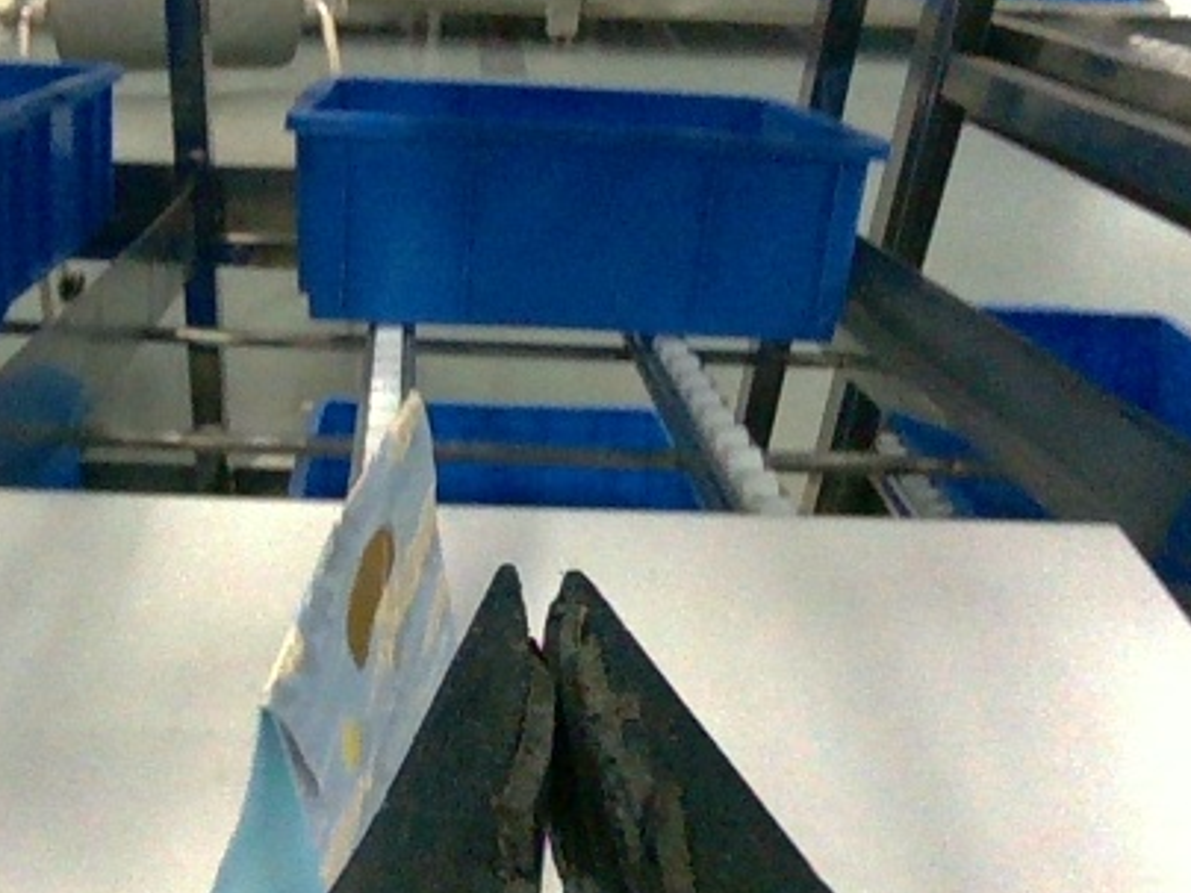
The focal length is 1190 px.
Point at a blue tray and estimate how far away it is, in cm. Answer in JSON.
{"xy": [425, 225], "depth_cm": 93.8}
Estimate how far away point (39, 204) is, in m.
0.980
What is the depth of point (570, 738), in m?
0.082
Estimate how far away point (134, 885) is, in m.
0.375
